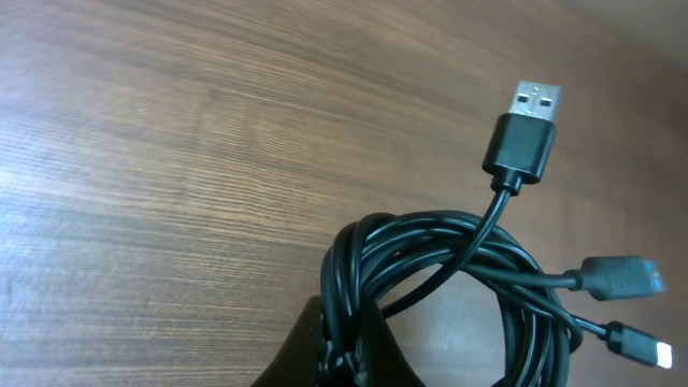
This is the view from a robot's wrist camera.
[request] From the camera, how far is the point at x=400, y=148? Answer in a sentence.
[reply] Relative to the camera, the point at x=400, y=148 sits at a depth of 0.305 metres.
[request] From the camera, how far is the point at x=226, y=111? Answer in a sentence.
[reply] Relative to the camera, the point at x=226, y=111 sits at a depth of 0.251 metres.
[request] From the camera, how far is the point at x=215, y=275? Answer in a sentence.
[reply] Relative to the camera, the point at x=215, y=275 sits at a depth of 0.221 metres.
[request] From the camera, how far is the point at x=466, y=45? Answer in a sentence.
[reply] Relative to the camera, the point at x=466, y=45 sits at a depth of 0.376 metres.
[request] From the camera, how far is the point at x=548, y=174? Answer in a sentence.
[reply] Relative to the camera, the point at x=548, y=174 sits at a depth of 0.378 metres.
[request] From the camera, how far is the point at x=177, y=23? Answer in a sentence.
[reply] Relative to the camera, the point at x=177, y=23 sits at a depth of 0.253 metres.
